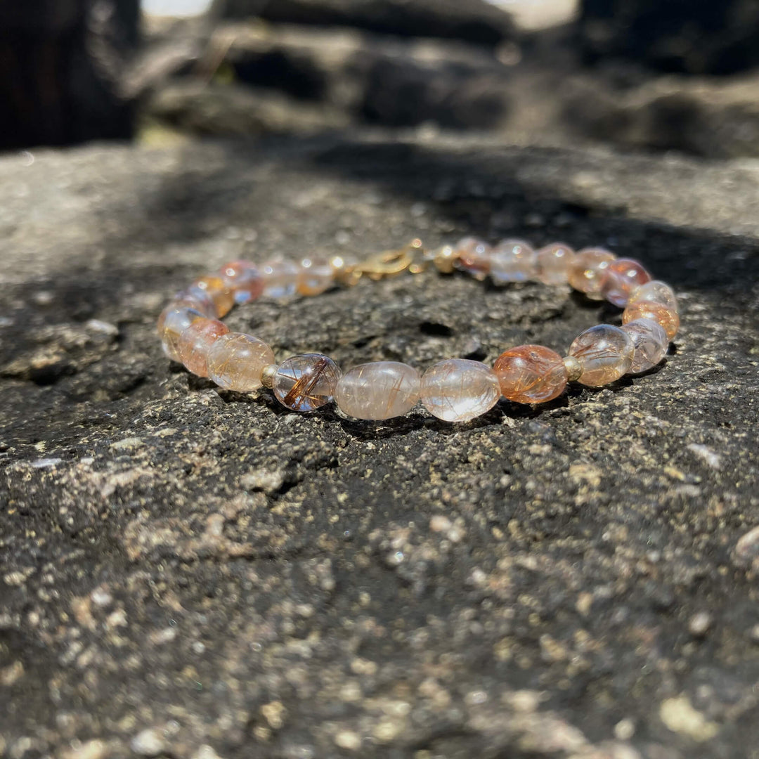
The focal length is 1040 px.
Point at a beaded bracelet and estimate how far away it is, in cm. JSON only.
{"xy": [443, 378], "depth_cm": 11.4}
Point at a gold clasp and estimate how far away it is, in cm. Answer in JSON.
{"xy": [394, 262], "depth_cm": 14.9}
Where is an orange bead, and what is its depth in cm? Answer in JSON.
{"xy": [530, 374], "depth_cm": 11.4}
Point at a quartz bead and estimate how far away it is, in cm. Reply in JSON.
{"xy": [378, 390], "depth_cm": 11.4}
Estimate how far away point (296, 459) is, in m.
0.109
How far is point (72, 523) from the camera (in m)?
0.104
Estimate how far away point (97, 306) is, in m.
0.140
